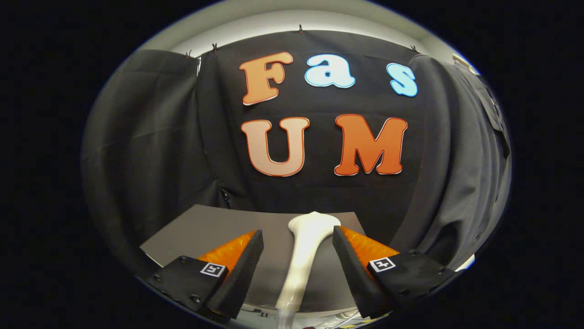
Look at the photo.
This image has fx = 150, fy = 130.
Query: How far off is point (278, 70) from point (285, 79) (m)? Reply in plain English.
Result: The real-world distance between point (285, 79) and point (278, 70) is approximately 0.081 metres.
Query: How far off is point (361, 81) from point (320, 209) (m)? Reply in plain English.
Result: The real-world distance between point (320, 209) and point (361, 81) is approximately 0.800 metres.
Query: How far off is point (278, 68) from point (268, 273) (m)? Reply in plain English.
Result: The real-world distance between point (268, 273) and point (278, 68) is approximately 0.905 metres.
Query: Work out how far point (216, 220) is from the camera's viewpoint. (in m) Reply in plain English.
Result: In this image, the depth of point (216, 220) is roughly 0.367 metres.
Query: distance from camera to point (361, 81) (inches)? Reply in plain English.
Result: Point (361, 81) is at a depth of 21.6 inches.
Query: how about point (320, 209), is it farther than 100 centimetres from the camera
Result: no
